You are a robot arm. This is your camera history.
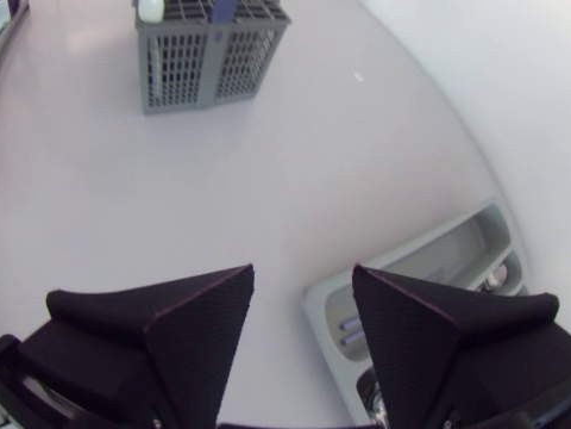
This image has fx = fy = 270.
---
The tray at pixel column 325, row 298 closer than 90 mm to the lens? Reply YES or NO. NO
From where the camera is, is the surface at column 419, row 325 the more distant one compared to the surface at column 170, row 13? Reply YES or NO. NO
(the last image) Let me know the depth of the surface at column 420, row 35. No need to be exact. ~508 mm
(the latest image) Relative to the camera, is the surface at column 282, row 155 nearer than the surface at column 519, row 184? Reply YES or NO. YES
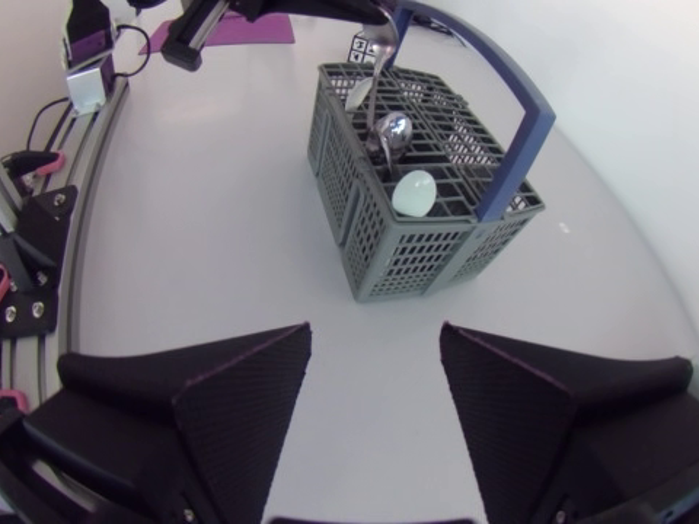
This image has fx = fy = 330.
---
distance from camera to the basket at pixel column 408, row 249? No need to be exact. ~231 mm
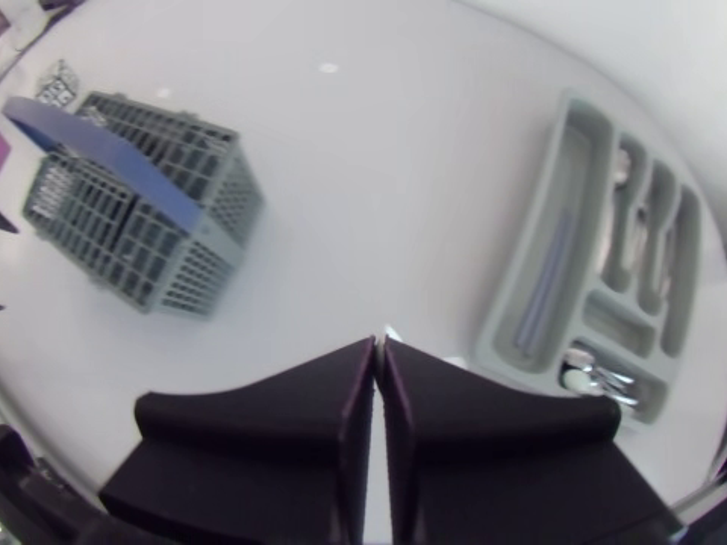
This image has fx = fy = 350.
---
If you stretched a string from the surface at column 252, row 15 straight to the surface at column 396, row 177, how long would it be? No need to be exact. ~369 mm
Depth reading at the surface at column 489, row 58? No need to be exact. ~407 mm
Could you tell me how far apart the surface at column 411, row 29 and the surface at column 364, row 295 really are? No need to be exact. ~392 mm
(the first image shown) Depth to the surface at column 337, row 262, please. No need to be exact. ~273 mm
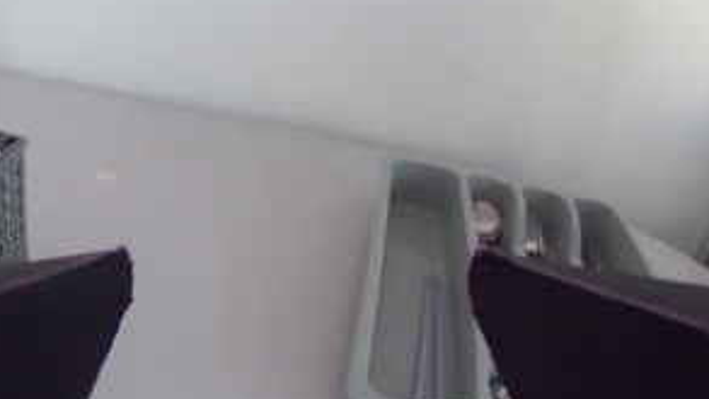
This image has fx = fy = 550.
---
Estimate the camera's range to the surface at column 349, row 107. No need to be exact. ~799 mm
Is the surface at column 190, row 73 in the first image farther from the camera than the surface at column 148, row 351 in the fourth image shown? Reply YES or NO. NO
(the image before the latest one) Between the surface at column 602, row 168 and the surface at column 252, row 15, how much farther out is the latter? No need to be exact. ~76 mm
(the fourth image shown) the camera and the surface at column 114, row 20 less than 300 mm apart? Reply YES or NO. NO
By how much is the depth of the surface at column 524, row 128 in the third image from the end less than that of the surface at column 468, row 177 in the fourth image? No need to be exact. 439 mm
